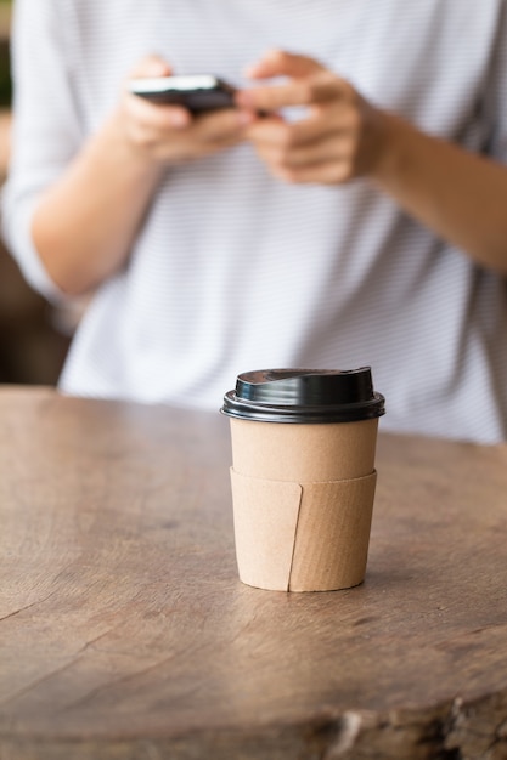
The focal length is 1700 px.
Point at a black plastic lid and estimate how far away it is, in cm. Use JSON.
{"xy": [304, 396], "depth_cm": 95.6}
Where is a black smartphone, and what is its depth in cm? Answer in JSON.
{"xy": [186, 91], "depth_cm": 136.3}
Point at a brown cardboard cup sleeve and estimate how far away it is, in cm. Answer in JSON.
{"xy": [302, 532], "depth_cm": 97.1}
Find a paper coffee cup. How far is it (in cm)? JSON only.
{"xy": [304, 476], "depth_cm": 96.2}
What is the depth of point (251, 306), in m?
1.630
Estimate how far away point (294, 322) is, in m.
1.602
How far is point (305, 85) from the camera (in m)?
1.380
